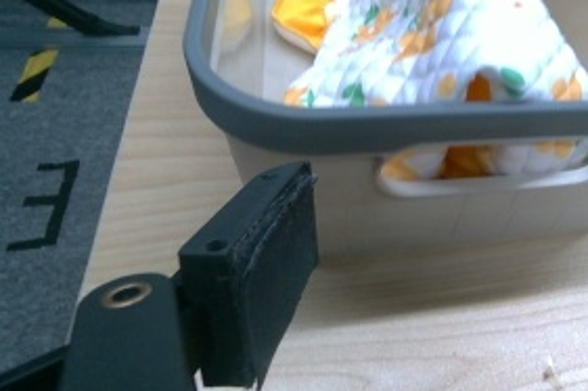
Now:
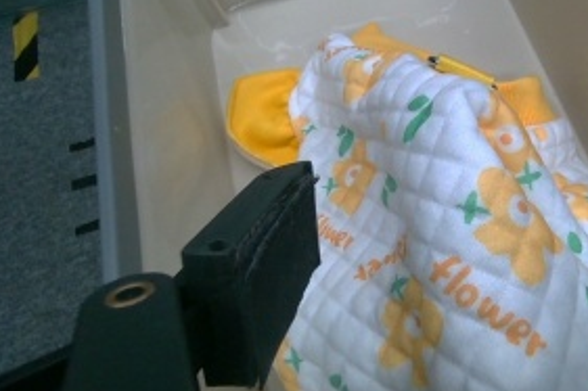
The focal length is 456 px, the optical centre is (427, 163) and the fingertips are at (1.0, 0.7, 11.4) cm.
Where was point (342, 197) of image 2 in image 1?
[363, 38]
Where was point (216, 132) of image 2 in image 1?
[261, 26]
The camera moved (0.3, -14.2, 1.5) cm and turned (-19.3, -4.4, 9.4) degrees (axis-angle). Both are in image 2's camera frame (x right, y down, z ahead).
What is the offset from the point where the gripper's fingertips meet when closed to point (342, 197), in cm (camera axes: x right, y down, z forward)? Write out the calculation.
Same point in image 1: (363, 38)
Lens distortion: small
Corrected for the turn = (363, 38) rotated by (19.3, 4.4, -9.4) degrees = (355, -136)
Parallax in y = -136 - 197 = -333 px
Pixels from centre = -136 - 163 = -299 px
Depth = (focal length * move down - pixels from centre * move ahead) / parallax = (456 * (-14.2) - (-299) * 1.5) / (-333) = (-6475.2 - (-448.5)) / (-333) = -6026.7 / (-333) = 18.1 cm
Right of the camera = (x - centre x) * depth / focal length = (342 - 427) * 18.1 / 456 = -3.4 cm
Down from the camera = (y - centre y) * depth / focal length = (197 - 163) * 18.1 / 456 = 1.3 cm
From the fingertips = (right, down, depth) - fingertips = (-3.4, 1.3, 18.1) - (1.0, 0.7, 11.4) = (-4.4, 0.6, 6.7) cm
Would the fingertips close on that exact spot? no
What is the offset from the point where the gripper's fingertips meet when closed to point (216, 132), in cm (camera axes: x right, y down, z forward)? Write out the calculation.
Same point in image 1: (261, 26)
Lens distortion: small
Corrected for the turn = (261, 26) rotated by (19.3, 4.4, -9.4) degrees = (239, -127)
Parallax in y = -127 - 132 = -259 px
Pixels from centre = -127 - 163 = -290 px
Depth = (focal length * move down - pixels from centre * move ahead) / parallax = (456 * (-14.2) - (-290) * 1.5) / (-259) = (-6475.2 - (-435)) / (-259) = -6040.2 / (-259) = 23.3 cm
Right of the camera = (x - centre x) * depth / focal length = (216 - 427) * 23.3 / 456 = -10.8 cm
Down from the camera = (y - centre y) * depth / focal length = (132 - 163) * 23.3 / 456 = -1.6 cm
From the fingertips = (right, down, depth) - fingertips = (-10.8, -1.6, 23.3) - (1.0, 0.7, 11.4) = (-11.8, -2.3, 11.9) cm
Would the fingertips close on that exact spot? no
